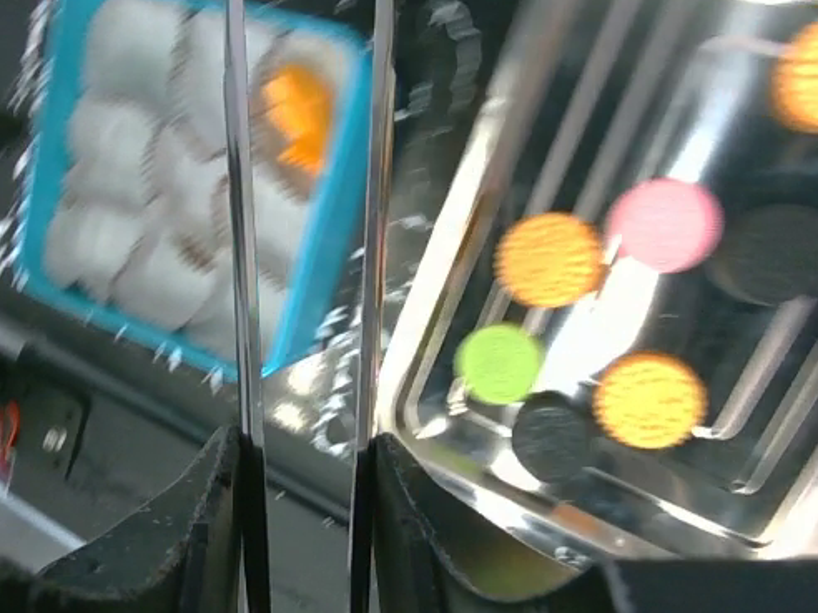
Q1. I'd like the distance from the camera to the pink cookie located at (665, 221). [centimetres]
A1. Maybe 31.2 cm.

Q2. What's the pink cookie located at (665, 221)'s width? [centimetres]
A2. Around 5.0 cm, I'd say.

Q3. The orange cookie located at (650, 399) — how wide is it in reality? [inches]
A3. 2.0 in wide.

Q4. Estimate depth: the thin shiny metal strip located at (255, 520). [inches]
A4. It's about 4.9 in away.

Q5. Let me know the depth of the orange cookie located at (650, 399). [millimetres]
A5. About 324 mm from the camera.

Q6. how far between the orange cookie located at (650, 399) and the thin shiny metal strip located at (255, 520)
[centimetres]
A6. Roughly 26.7 cm in a straight line.

